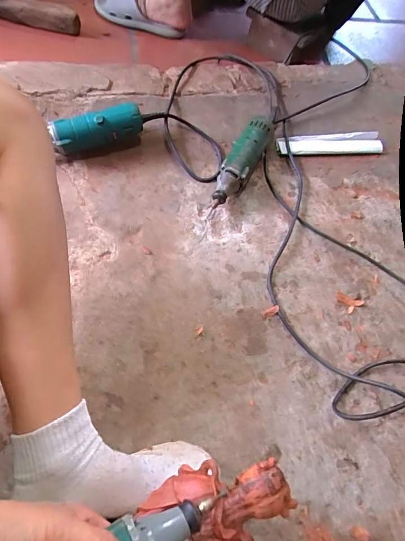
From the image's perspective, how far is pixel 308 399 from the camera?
483 millimetres

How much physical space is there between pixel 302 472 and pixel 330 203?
1.399 ft

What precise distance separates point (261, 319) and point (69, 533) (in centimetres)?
35.5

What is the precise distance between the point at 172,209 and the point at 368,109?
459mm

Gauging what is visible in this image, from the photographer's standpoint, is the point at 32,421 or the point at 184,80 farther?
the point at 184,80

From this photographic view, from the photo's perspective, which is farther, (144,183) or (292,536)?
(144,183)

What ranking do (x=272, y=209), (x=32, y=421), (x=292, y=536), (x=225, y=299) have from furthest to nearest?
(x=272, y=209), (x=225, y=299), (x=292, y=536), (x=32, y=421)

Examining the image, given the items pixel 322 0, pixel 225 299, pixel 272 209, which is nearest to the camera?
pixel 225 299

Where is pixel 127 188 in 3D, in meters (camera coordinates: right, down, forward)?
(-0.130, -0.142, 0.618)

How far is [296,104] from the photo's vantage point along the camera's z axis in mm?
702

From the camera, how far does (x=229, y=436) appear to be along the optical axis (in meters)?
0.458

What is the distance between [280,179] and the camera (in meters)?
0.645

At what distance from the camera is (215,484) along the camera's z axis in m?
0.330

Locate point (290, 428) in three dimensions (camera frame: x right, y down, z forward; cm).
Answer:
(11.4, 20.6, 46.5)

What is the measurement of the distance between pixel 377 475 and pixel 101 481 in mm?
338

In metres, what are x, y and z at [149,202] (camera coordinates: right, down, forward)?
(-0.090, -0.116, 0.607)

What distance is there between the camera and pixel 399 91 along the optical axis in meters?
0.719

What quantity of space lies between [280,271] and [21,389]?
388mm

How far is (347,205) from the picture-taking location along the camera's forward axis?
0.632m

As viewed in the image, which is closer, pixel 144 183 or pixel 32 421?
pixel 32 421

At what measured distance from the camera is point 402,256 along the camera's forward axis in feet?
1.935

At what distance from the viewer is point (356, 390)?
490 mm

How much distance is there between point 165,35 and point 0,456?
95.0cm
